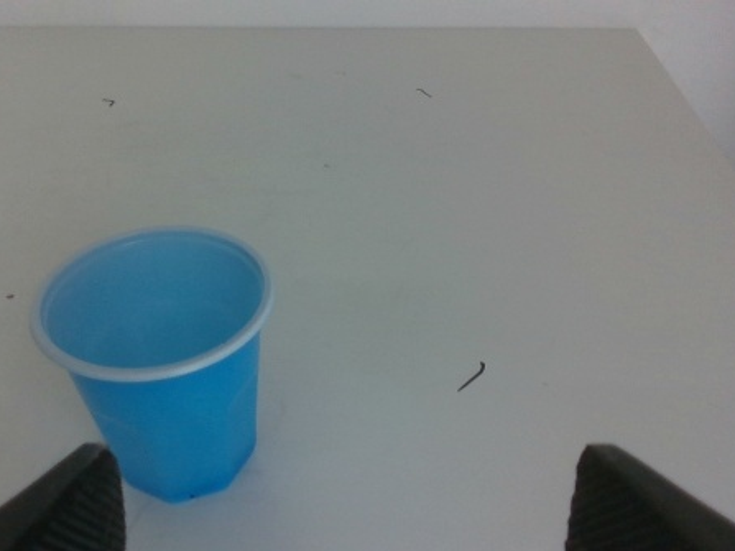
(1) Determine whether the cup is narrower than 10 centimeters. (yes/no)
Solution: Yes
(2) real length of the cup? Roughly is fine.
Solution: 9 centimeters
(3) Let me know the depth of the cup. Roughly is fine.
Solution: 27 centimeters
